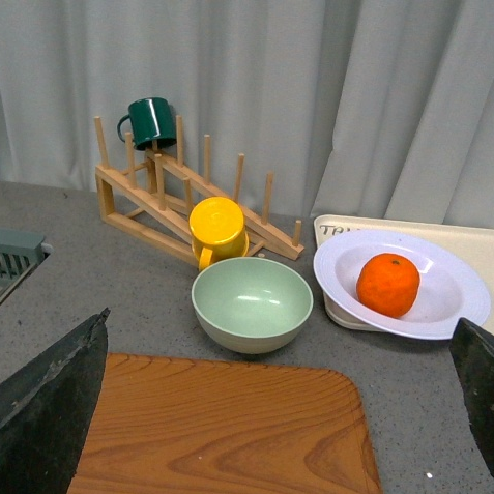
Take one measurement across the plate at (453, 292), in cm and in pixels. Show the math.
Actual size ≈ 22.8 cm
Opposite edges: (314, 258), (490, 311)
Size in pixels = √((490 − 314)² + (311 − 258)²) = 184 px
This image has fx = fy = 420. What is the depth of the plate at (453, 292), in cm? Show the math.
Depth = focal length × actual size / size in pixels = 420 × 22.8 / 184 = 52.0 cm
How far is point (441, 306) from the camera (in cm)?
55.5
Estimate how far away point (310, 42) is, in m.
0.583
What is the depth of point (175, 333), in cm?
49.2
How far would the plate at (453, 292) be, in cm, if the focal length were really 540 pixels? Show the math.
Depth = focal length × actual size / size in pixels = 540 × 22.8 / 184 = 66.9 cm
